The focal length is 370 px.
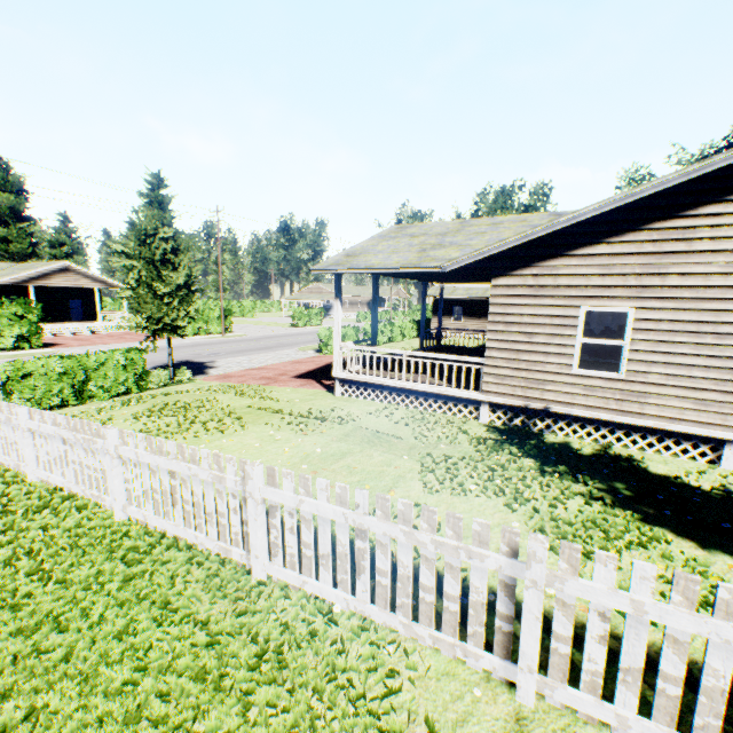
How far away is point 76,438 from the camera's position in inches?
198

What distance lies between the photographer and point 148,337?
14914 mm

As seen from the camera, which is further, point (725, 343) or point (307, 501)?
point (725, 343)

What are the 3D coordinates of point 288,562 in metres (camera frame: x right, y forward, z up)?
(-0.75, 3.52, -1.88)

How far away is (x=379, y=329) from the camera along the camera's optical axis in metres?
32.4

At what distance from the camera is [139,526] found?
4.69 meters

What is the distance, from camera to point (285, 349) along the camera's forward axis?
28312mm

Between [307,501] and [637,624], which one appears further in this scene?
[307,501]

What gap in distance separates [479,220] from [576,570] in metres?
13.9

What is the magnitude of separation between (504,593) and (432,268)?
8.34 m

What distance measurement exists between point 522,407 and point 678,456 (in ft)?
11.1

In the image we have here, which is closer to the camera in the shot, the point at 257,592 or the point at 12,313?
the point at 257,592

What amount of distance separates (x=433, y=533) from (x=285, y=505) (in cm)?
142

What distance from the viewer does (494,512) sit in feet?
15.7

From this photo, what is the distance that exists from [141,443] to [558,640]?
177 inches

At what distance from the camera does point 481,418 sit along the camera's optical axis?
1016 cm

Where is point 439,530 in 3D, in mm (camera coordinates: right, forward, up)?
(868, 4375, -1962)

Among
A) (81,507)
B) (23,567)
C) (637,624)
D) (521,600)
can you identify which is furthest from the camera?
(81,507)

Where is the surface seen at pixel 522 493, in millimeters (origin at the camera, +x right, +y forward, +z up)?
(2234, 5238, -1809)

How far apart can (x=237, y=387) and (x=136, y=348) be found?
176 inches

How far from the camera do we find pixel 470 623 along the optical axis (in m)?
2.71

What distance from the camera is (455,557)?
2.64 meters

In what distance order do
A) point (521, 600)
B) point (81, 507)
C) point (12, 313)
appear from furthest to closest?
point (12, 313)
point (81, 507)
point (521, 600)
